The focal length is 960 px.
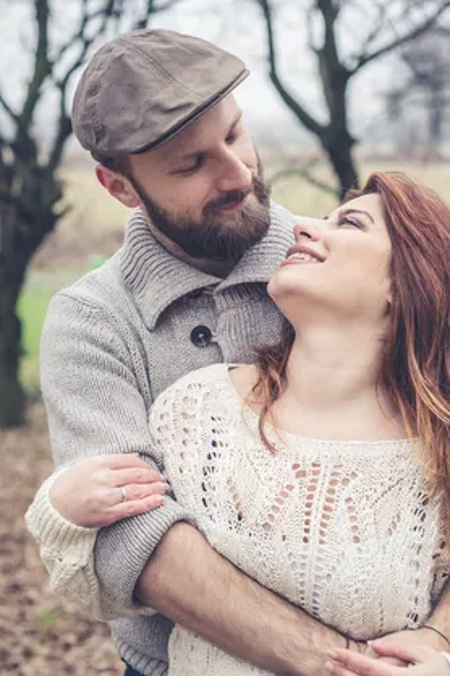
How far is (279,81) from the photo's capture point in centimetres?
850

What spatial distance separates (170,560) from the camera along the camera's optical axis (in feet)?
6.52

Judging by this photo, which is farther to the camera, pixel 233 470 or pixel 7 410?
pixel 7 410

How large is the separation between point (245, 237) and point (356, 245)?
1.14 feet

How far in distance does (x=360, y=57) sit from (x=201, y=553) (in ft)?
22.8

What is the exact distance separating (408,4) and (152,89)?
6.45m

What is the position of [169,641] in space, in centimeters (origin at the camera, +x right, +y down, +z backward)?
(-13, 73, -229)

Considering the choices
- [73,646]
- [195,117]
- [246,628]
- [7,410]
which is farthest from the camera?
[7,410]

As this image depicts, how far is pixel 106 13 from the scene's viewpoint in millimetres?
9034

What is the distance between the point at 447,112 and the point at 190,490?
1079 cm

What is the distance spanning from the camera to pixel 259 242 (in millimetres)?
2475

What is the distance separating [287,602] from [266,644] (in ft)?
0.33

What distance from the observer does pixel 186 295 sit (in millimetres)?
2439

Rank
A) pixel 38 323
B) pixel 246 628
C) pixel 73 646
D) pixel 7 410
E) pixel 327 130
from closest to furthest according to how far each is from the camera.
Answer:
pixel 246 628
pixel 73 646
pixel 327 130
pixel 7 410
pixel 38 323

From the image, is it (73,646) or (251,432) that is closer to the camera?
(251,432)

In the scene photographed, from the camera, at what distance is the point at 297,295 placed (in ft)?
7.04

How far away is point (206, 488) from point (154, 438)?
0.62ft

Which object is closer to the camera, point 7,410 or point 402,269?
point 402,269

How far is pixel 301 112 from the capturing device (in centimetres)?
849

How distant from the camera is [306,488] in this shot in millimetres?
2001

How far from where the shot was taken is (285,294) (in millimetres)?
2155

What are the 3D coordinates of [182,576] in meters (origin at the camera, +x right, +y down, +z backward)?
(-0.09, 0.49, -1.98)

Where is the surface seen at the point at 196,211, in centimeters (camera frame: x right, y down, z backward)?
(-7, -31, -239)
